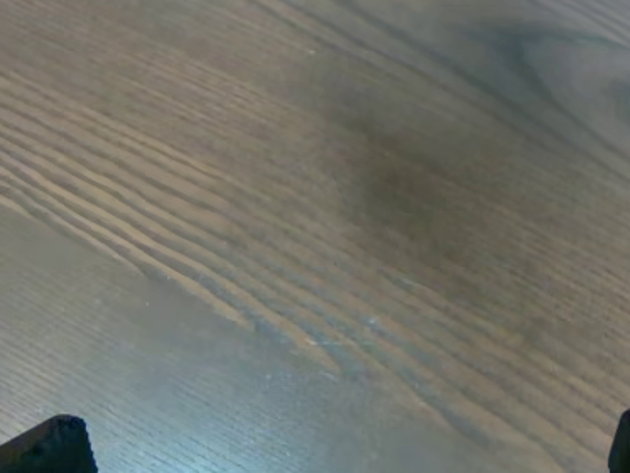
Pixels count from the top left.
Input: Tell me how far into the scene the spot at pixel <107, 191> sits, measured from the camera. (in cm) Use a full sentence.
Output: The estimated depth of the spot at pixel <107, 191> from the camera is 35.6 centimetres.
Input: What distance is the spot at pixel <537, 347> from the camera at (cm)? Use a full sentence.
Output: Measured from the camera, the spot at pixel <537, 347> is 33.2 centimetres away.
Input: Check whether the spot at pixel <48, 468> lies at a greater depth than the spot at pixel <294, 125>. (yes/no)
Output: No.
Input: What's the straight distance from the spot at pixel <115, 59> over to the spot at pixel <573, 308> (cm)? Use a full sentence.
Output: A string stretched from the spot at pixel <115, 59> to the spot at pixel <573, 308> would measure 34.1 centimetres.
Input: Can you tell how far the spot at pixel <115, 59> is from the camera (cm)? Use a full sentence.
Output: The photo places the spot at pixel <115, 59> at a depth of 37.6 centimetres.
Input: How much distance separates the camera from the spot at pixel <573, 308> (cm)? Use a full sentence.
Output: From the viewpoint of this photo, the spot at pixel <573, 308> is 33.7 centimetres away.
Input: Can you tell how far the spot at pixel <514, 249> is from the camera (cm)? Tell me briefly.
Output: The spot at pixel <514, 249> sits 34.5 centimetres from the camera.
